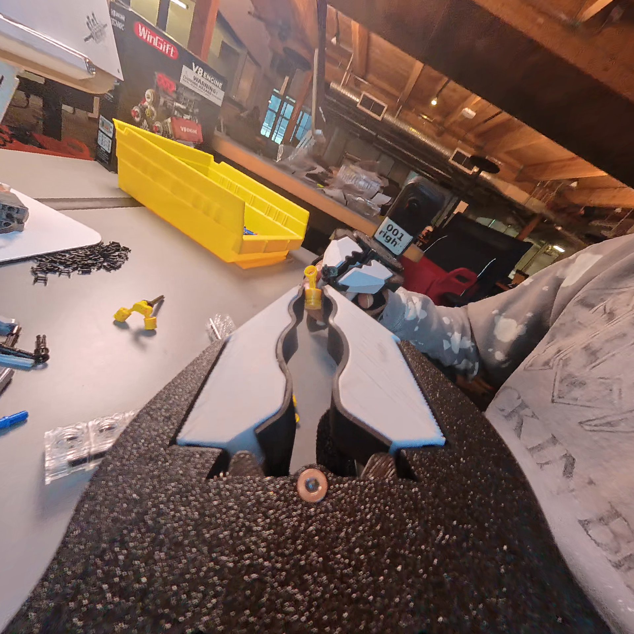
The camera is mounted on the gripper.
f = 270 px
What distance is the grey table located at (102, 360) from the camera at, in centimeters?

19.6 centimeters

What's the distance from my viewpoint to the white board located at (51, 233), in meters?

0.280 meters

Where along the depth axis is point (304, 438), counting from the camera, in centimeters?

22.3 centimeters

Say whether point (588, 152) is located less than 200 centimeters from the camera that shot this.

no

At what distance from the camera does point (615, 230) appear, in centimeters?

475.4 centimeters

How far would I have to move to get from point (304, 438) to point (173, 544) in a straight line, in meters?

0.191 meters

